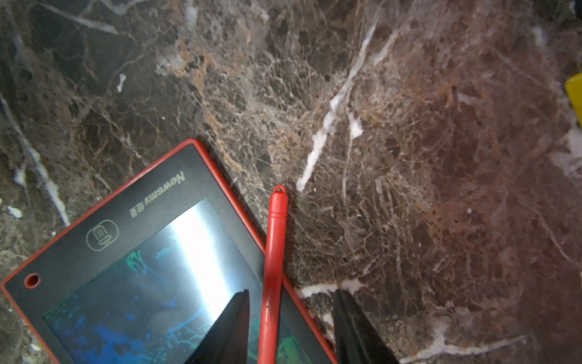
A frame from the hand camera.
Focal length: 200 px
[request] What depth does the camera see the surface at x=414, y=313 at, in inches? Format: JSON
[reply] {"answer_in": 4.4}
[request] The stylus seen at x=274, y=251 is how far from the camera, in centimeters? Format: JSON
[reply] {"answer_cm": 10.4}
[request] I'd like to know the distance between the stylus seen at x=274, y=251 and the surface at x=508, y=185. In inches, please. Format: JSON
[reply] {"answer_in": 4.9}
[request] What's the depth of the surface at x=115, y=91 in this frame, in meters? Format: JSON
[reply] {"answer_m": 0.113}
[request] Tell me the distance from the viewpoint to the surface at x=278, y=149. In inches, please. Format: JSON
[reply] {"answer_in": 4.3}
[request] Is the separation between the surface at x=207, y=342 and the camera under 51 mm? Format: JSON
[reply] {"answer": false}
